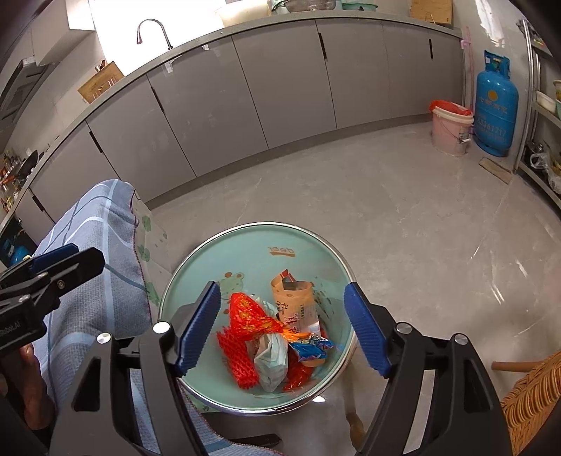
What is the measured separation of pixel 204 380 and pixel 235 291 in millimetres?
163

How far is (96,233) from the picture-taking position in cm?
21.2

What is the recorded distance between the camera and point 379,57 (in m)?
0.80

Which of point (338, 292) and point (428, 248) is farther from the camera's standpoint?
point (428, 248)

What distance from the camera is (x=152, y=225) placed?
1.832 ft

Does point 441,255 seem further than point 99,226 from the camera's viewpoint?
Yes

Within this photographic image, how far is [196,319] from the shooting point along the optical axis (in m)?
0.08

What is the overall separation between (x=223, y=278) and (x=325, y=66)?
106.9 cm

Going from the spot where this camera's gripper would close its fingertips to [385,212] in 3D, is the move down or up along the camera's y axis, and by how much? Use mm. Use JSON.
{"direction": "up", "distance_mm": 107}

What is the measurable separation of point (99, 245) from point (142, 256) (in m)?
0.21

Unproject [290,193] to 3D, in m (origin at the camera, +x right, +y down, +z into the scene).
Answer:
(0.041, -0.164, 0.939)

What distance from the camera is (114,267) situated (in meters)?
0.20

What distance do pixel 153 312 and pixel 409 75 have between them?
1.56 metres

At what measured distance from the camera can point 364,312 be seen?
0.275 feet

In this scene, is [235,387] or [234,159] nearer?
[235,387]

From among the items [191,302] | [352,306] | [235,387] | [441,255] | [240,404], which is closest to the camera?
[352,306]

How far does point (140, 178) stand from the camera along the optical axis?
1.00 meters

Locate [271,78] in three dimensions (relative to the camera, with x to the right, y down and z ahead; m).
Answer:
(-0.044, -0.716, 0.838)

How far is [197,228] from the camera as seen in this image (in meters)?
0.95

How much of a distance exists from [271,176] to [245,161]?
0.635 ft

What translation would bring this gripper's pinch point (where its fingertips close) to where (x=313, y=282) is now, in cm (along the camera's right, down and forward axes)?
(4.3, 3.5, 16.0)

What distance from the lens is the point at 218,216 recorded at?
960 mm

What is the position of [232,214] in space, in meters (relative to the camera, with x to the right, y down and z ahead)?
(-0.213, -0.071, 0.942)

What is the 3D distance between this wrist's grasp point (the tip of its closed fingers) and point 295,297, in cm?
15.6

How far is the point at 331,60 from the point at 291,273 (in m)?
1.06

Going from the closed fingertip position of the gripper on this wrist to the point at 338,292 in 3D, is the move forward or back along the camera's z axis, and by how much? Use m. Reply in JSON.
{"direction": "forward", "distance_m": 0.102}

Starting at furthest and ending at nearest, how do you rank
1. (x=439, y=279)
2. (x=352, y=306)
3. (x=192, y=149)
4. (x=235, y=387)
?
1. (x=192, y=149)
2. (x=439, y=279)
3. (x=235, y=387)
4. (x=352, y=306)
